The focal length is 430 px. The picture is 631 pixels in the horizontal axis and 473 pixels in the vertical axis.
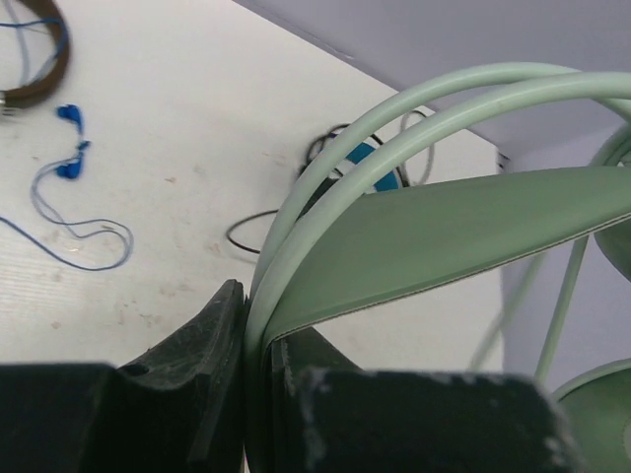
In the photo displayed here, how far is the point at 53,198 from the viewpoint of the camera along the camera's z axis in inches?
16.03

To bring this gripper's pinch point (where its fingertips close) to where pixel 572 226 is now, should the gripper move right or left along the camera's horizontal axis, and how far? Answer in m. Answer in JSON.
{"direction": "right", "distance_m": 0.078}

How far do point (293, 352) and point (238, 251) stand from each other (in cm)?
44.8

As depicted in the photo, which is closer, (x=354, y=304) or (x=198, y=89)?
(x=354, y=304)

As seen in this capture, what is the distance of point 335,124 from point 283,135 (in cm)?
10.2

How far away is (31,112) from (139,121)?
11.0 centimetres

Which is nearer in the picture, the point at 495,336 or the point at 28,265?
the point at 28,265

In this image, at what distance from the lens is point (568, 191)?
108 millimetres

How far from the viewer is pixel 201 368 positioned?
7.2cm

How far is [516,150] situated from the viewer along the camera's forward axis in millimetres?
935

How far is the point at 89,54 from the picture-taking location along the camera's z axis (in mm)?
452

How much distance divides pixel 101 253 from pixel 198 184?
141 mm

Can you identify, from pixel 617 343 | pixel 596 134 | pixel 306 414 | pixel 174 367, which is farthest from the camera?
pixel 596 134

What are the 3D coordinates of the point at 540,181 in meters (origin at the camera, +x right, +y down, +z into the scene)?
(0.055, -0.013, 0.111)

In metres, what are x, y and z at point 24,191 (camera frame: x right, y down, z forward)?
(-0.287, -0.044, 0.392)

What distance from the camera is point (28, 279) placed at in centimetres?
38.2

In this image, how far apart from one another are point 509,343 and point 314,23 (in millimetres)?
684

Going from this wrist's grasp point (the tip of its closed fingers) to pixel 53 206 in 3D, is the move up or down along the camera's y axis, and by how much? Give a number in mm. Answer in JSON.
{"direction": "up", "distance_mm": 49}

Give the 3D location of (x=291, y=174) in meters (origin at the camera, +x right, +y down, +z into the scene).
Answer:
(-0.035, -0.085, 0.592)

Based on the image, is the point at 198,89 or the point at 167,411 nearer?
the point at 167,411

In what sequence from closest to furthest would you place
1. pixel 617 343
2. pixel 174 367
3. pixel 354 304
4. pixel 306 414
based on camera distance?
1. pixel 306 414
2. pixel 174 367
3. pixel 354 304
4. pixel 617 343

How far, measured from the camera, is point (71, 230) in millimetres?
412

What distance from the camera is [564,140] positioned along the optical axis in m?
0.88

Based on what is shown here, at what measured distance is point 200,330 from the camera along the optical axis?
0.09 m

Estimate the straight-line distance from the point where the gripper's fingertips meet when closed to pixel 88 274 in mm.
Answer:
343

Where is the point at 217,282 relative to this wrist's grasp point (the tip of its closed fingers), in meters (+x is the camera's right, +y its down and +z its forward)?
(-0.098, 0.036, 0.353)

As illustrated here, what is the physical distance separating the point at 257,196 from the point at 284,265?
464 millimetres
